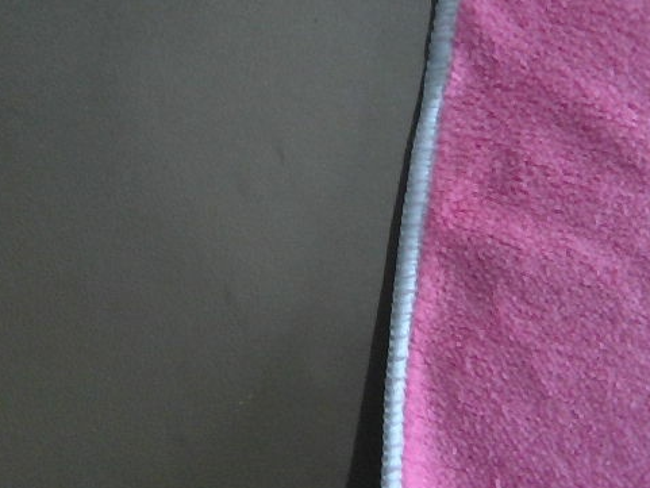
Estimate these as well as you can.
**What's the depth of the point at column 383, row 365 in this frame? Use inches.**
6.7 inches

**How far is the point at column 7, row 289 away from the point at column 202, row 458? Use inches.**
2.6 inches

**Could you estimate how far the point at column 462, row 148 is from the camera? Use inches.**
6.8 inches

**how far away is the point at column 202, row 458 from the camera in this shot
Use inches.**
6.5 inches

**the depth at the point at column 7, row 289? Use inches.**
6.5 inches

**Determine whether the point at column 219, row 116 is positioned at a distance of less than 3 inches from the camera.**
no

